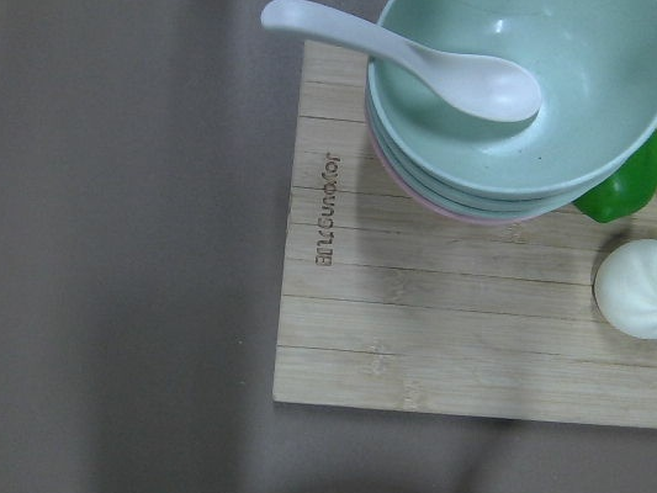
> Could you work out the distance between the wooden board at (443, 329) and the surface at (308, 73)?
18.2 cm
> How far from the camera would you say the surface at (555, 248) is?
35.8 cm
> The wooden board at (443, 329) is how far from the camera?
35.1 cm
> Checking: how far is the surface at (496, 293) from my camera right now?
35.4 cm
> camera to the surface at (153, 297) distance pls
35.9 cm
> In this picture, how far from the camera is the surface at (84, 286)?
35.9 cm
> If I'm looking through this camera, how far away is the surface at (614, 207)?
32.1 cm
> Compute the depth of the surface at (308, 73) in camera coordinates.
36.2 cm
